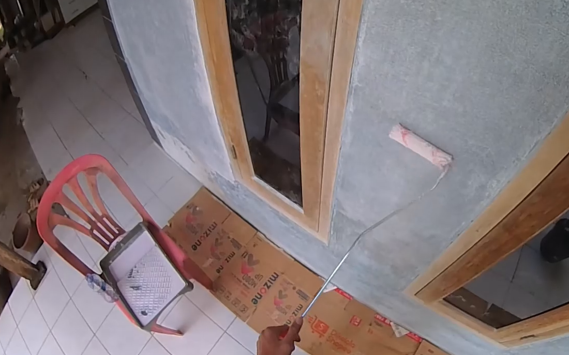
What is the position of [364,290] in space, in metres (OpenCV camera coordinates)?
(0.337, 0.498, 1.305)

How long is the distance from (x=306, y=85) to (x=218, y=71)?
338 mm

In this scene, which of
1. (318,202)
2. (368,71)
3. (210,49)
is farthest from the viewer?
(318,202)

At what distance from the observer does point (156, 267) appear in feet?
4.045

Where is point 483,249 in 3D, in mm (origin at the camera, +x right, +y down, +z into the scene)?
(432, 161, 591)

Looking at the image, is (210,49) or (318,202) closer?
(210,49)

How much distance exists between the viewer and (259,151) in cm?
223.9

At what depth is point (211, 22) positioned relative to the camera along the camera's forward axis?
730 mm

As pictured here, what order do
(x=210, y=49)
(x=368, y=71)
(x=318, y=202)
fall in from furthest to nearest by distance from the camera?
(x=318, y=202) → (x=210, y=49) → (x=368, y=71)

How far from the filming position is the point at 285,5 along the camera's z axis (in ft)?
1.777

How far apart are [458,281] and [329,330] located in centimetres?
87.7

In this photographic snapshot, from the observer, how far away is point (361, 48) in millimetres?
482

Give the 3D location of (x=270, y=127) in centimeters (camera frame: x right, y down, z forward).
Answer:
(-9.6, -30.5, 196.1)

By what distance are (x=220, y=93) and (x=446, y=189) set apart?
2.287 ft

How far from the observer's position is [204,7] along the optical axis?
70.5cm

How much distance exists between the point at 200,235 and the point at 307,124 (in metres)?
1.239

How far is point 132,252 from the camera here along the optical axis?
128.0 cm

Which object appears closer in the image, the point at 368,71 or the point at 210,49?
the point at 368,71

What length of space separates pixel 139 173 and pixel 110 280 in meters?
1.072

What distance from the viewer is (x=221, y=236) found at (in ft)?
5.768

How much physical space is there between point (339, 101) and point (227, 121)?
51.8 centimetres

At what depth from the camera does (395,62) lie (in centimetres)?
45.1
